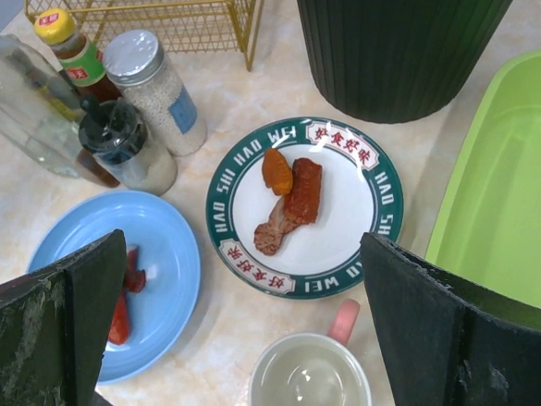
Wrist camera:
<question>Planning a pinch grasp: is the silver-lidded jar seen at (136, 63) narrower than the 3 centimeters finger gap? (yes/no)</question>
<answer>no</answer>
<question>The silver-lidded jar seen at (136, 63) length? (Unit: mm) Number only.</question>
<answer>152</answer>
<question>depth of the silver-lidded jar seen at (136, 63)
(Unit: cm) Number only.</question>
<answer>36.1</answer>
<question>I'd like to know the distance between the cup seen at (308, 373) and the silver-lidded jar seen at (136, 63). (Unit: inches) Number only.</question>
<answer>12.1</answer>
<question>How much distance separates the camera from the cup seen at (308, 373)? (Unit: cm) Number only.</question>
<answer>33.0</answer>
